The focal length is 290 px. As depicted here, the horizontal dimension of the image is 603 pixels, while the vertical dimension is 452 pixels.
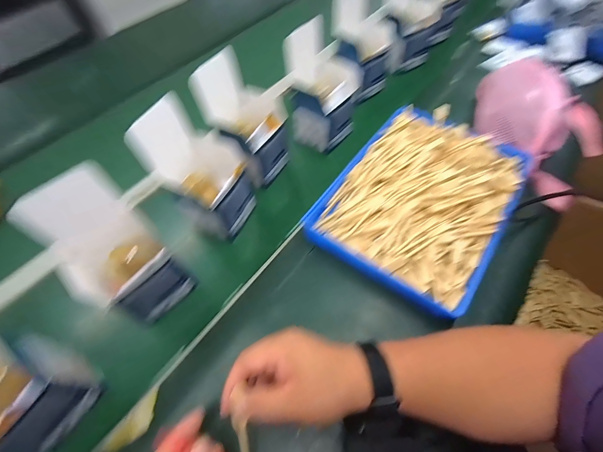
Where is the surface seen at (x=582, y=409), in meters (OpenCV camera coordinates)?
(0.233, 0.152, 0.237)

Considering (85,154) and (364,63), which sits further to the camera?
(85,154)

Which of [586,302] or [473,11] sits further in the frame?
[473,11]

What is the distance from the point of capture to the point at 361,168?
475 millimetres

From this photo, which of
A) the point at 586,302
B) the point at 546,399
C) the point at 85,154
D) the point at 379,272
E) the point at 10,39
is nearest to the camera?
the point at 546,399

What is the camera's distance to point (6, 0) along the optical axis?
5.001ft

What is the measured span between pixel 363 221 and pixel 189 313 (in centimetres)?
32.6

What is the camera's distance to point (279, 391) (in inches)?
9.93

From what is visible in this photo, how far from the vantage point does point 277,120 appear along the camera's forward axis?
18.32 inches

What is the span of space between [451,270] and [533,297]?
1.942 ft

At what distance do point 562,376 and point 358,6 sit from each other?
2.070ft

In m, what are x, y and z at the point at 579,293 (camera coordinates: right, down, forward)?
(0.758, 0.184, 0.781)

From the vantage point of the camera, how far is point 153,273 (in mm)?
340

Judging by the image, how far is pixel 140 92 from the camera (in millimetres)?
753

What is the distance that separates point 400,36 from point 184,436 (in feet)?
2.57

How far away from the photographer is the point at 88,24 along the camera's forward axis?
1796 millimetres

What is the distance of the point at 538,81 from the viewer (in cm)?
50.1

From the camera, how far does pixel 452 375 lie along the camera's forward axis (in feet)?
0.95

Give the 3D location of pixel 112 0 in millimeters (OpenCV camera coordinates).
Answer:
(-1165, -1394, 1768)

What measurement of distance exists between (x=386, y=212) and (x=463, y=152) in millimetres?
163

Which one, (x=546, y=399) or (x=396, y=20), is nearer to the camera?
(x=546, y=399)

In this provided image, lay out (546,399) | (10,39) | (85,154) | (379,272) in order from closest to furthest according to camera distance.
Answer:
(546,399) < (379,272) < (85,154) < (10,39)
